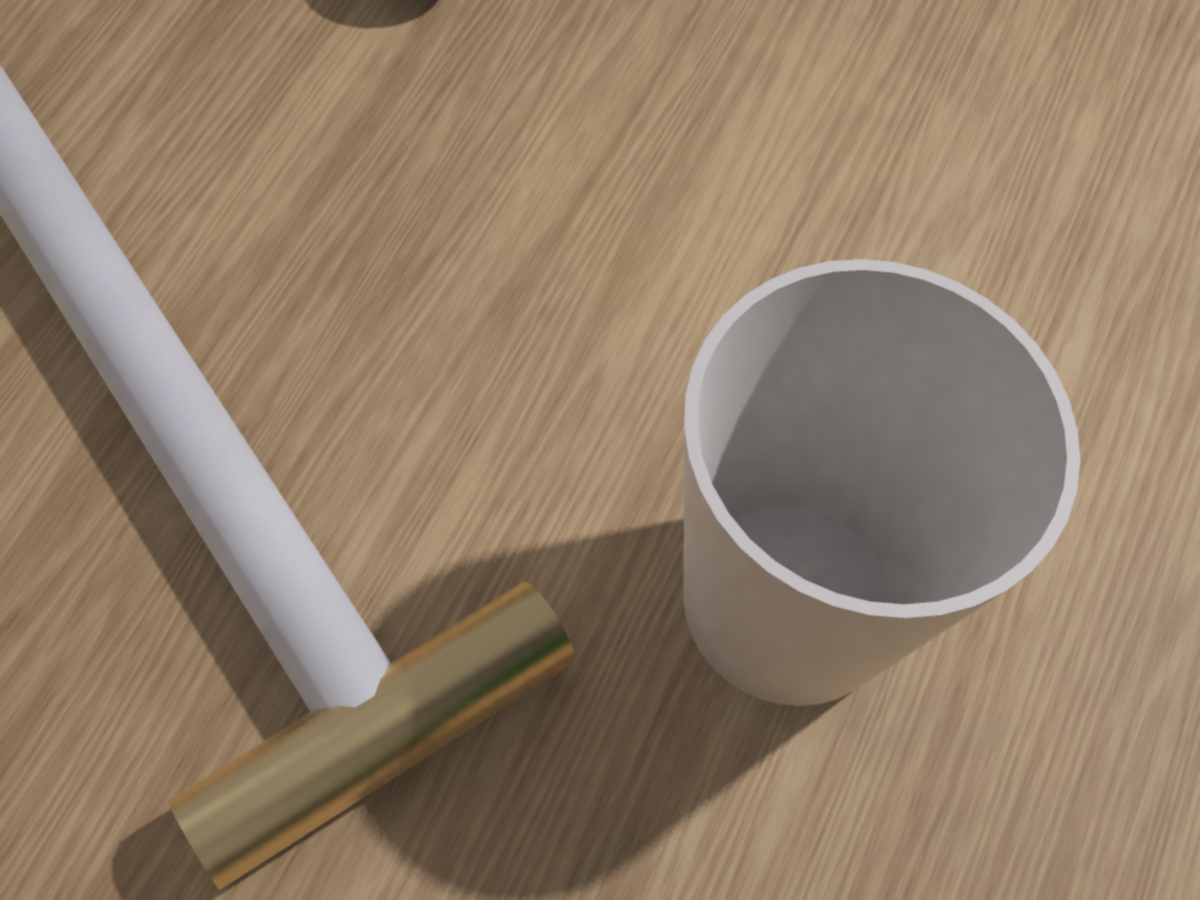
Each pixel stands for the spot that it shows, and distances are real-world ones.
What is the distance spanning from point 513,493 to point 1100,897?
200 mm

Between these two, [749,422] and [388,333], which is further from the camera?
[388,333]

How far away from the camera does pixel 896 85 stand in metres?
0.533

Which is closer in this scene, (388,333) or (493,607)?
(493,607)

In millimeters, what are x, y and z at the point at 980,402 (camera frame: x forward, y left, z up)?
(378, -95, 12)

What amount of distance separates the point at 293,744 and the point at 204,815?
0.028 meters

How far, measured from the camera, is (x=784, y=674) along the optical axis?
1.294 ft

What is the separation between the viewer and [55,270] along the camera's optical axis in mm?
450

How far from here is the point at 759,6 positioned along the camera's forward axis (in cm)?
54.4

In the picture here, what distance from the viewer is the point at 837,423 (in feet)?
1.364

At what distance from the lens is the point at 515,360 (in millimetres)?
473

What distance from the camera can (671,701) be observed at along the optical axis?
1.406 ft

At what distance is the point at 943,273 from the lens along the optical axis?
1.638 ft

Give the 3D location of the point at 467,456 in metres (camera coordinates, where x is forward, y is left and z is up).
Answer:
(0.458, 0.040, -0.002)

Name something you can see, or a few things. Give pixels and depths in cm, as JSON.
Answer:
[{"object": "cup", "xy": [862, 473], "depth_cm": 43.0}]

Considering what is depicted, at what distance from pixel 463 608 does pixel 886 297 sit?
0.153 metres

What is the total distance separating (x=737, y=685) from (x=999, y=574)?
0.107m

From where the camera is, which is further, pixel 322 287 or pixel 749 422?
pixel 322 287
